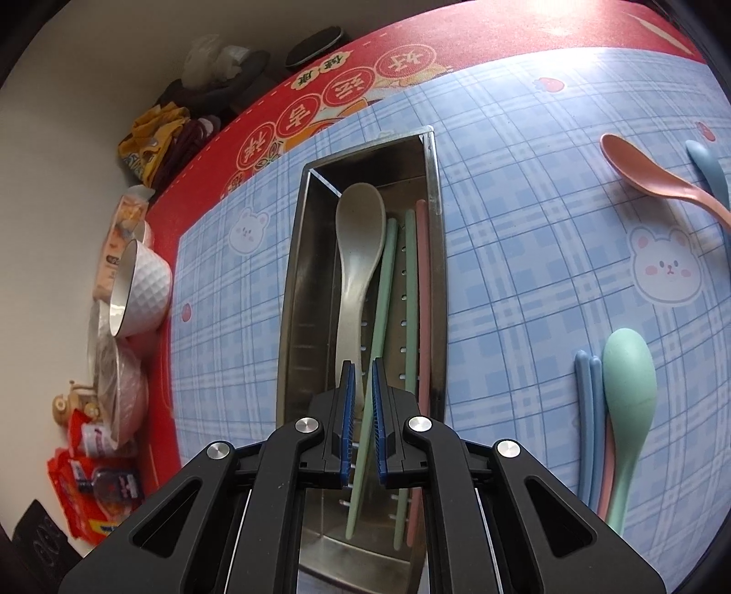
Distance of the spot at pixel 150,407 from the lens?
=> 33.3cm
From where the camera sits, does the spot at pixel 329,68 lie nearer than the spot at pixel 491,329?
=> No
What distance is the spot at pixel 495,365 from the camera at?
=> 13.8cm
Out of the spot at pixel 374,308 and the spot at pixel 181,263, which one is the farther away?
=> The spot at pixel 181,263
